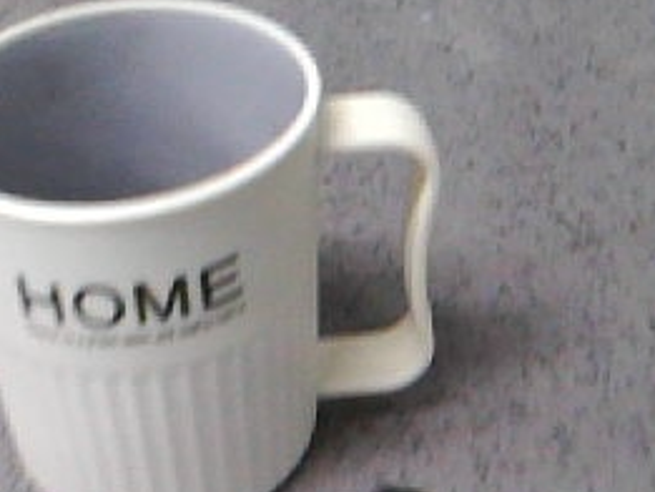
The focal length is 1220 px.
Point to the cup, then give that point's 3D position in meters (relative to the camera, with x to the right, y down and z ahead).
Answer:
(139, 262), at (-0.033, 0.003, 0.216)

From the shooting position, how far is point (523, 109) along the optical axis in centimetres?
40.0

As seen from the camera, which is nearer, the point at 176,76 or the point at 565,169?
the point at 176,76

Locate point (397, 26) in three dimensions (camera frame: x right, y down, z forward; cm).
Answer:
(2.5, -7.9, 44.6)

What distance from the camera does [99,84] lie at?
0.268 meters

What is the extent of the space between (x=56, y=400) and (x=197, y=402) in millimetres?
29

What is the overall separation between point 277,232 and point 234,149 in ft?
0.167

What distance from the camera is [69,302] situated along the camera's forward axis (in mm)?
222

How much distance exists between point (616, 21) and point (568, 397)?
18.7 cm

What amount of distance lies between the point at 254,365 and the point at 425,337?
0.185ft

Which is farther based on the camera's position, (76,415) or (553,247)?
(553,247)

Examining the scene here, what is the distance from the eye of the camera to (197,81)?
268 millimetres

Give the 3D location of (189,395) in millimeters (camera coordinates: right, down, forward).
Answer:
(-28, 30, 243)

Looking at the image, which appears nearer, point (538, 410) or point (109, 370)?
point (109, 370)

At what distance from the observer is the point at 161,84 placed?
0.888 ft

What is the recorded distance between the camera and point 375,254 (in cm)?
34.5

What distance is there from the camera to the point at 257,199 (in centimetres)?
21.9

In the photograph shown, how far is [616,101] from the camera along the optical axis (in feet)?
1.318
